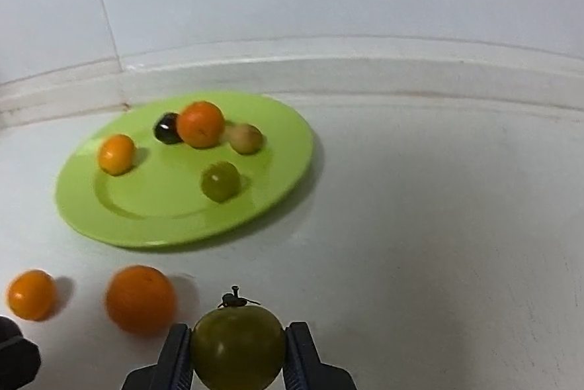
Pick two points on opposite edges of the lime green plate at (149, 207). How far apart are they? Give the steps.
Real span ≈ 21.4 cm
Edge pixels: (55, 202), (311, 136)
Span in pixels = √((311 − 55)² + (202 − 136)²) = 264 px
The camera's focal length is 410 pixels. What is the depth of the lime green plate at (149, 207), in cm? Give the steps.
Depth = focal length × real span ÷ span in pixels = 410 × 21.4 ÷ 264 = 33.2 cm
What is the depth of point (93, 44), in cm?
43.1
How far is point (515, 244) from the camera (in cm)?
23.1
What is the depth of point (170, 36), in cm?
41.5
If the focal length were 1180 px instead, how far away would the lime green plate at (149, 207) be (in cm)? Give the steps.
Depth = focal length × real span ÷ span in pixels = 1180 × 21.4 ÷ 264 = 95.7 cm
